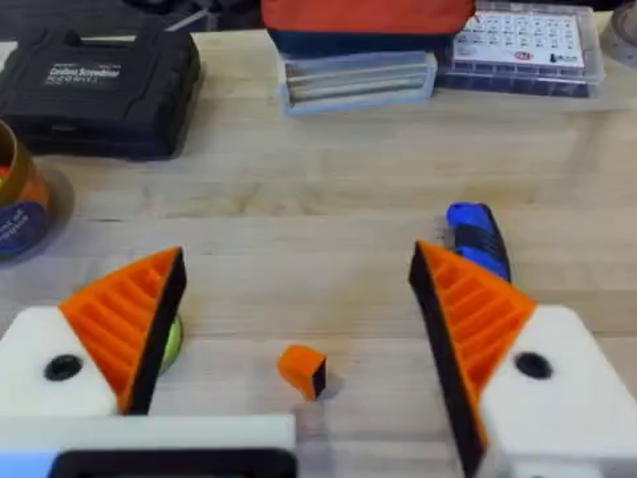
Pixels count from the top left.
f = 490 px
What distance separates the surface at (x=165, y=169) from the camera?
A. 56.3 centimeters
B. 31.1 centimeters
A. 56.3 centimeters
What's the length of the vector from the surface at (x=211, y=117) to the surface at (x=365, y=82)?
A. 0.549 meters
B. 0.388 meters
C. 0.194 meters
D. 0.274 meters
C. 0.194 meters
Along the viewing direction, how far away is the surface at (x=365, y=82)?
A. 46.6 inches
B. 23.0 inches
B. 23.0 inches
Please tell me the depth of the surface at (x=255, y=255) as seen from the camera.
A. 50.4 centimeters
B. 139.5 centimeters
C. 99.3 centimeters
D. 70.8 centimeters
A. 50.4 centimeters
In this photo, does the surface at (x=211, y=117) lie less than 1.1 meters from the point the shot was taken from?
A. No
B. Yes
B. Yes
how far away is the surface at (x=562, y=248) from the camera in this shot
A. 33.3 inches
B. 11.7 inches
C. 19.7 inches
C. 19.7 inches
